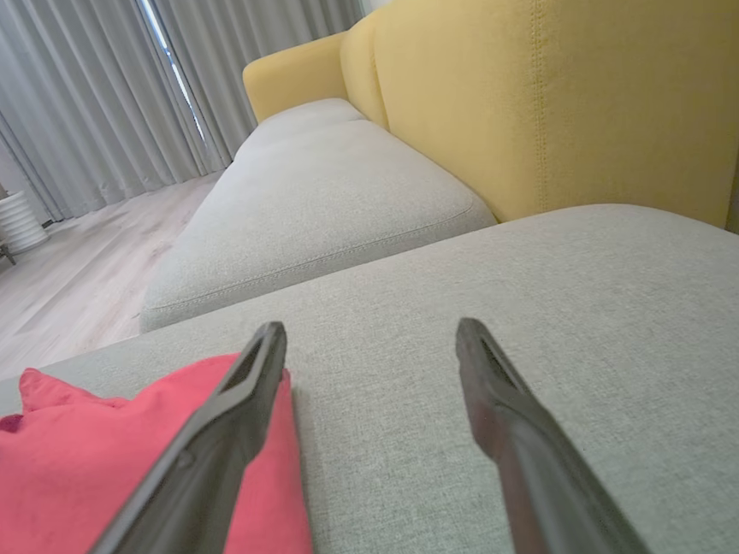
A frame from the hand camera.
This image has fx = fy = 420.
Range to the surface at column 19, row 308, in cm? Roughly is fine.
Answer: 181 centimeters
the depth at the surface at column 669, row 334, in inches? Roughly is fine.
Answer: 10 inches
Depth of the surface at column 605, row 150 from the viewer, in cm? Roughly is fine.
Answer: 53 centimeters
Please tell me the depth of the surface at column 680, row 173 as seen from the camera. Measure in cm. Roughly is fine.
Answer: 56 centimeters
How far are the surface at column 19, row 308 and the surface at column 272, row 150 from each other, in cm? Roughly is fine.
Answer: 147 centimeters
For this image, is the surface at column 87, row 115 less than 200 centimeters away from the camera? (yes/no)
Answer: no
